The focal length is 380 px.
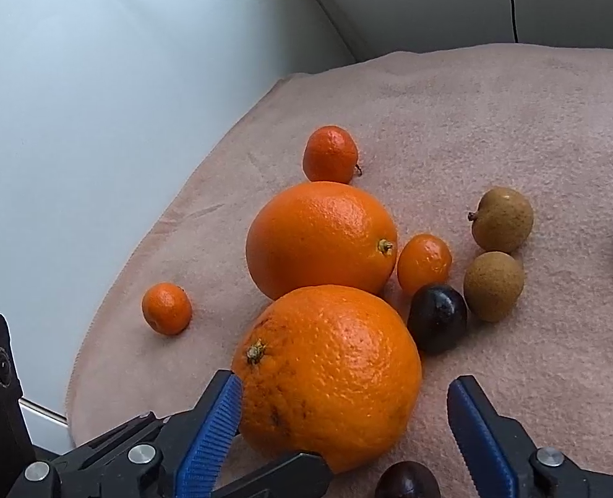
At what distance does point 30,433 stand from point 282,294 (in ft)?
1.141

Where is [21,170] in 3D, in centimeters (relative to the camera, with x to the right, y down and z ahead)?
(-26.6, -7.9, 27.7)

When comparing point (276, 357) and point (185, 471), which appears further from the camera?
point (276, 357)

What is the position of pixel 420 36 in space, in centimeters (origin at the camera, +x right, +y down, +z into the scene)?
(14.4, -28.7, 43.4)

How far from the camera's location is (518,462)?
66 millimetres

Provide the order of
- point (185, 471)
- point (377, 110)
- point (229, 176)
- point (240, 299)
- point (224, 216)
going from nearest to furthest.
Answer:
point (185, 471) < point (240, 299) < point (377, 110) < point (224, 216) < point (229, 176)

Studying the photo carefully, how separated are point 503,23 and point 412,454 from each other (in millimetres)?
444

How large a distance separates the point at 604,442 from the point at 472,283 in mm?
79

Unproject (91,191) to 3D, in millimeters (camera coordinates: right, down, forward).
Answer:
(-213, -60, 332)

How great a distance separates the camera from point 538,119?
18.8cm

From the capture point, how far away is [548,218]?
150 millimetres

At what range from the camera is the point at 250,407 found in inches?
4.73

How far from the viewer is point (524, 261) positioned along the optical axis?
0.147 m

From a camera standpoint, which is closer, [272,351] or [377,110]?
[272,351]

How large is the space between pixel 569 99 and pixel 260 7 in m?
0.394

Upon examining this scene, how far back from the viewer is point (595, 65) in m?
0.185

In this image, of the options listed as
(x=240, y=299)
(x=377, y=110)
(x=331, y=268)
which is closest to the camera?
(x=331, y=268)

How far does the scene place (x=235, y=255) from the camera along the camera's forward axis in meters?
0.274

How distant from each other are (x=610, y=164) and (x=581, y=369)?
0.358ft

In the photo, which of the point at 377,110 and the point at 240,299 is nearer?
the point at 240,299

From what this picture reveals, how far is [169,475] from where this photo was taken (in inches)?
2.66

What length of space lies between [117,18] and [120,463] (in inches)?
16.04

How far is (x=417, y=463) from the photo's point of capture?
112 mm
